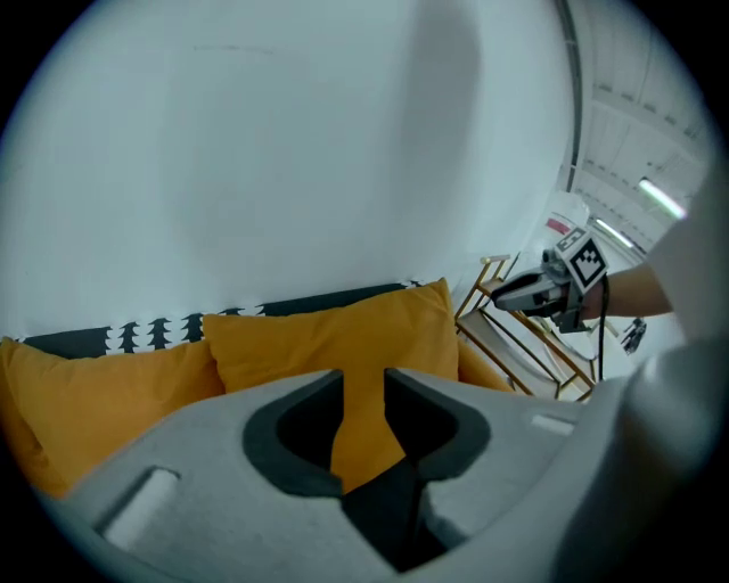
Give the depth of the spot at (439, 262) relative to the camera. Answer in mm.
558
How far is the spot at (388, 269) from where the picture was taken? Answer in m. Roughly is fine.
0.44
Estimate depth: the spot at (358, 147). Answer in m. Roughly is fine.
0.22
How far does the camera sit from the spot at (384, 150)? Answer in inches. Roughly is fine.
10
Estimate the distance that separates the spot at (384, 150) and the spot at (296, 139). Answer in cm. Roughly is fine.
15
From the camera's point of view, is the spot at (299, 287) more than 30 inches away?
No
